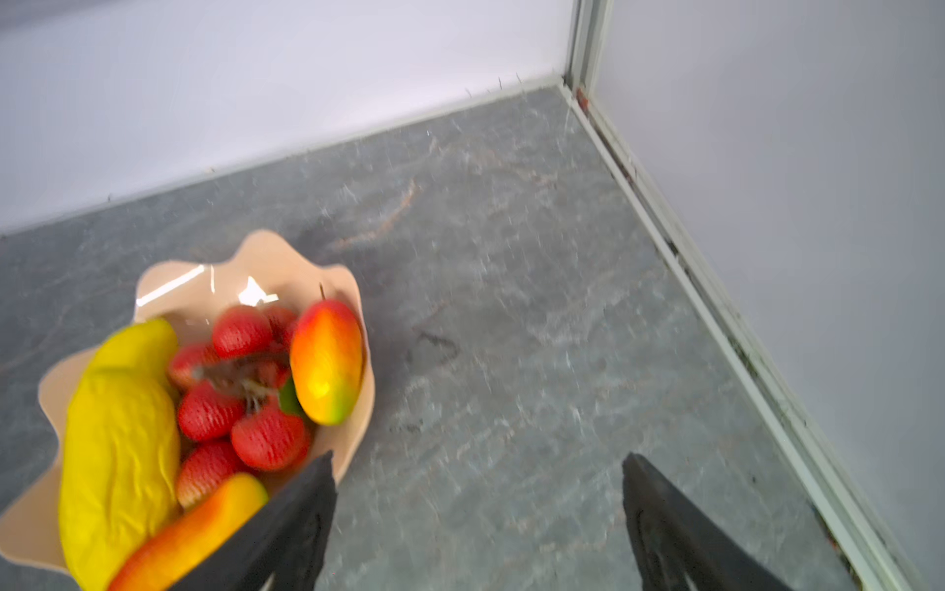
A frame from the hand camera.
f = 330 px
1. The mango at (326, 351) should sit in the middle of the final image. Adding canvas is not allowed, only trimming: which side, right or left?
right
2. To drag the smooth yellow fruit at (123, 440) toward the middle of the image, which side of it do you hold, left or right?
right
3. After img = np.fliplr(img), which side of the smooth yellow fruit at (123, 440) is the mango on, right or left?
left
